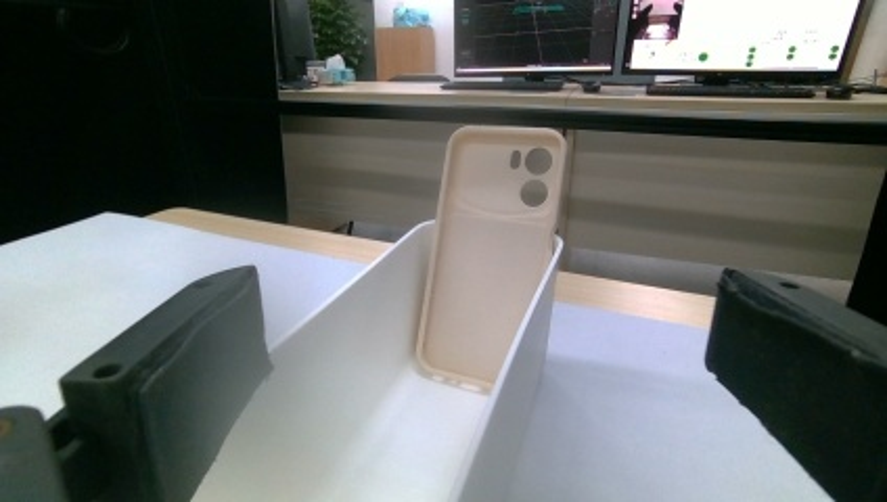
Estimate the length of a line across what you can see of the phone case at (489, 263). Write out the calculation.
Real size ≈ 17.1 cm
Edges: (471, 384), (511, 127)
Apparent size = √((511 − 471)² + (384 − 127)²) = 260 px
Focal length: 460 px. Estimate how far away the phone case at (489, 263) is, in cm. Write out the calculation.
Distance from the camera = focal length × real size ÷ apparent size = 460 × 17.1 ÷ 260 = 30.3 cm
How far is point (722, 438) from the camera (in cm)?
26.3
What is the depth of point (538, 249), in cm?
29.3
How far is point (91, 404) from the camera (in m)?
0.055
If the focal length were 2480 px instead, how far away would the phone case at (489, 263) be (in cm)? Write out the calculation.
Distance from the camera = focal length × real size ÷ apparent size = 2480 × 17.1 ÷ 260 = 163.1 cm
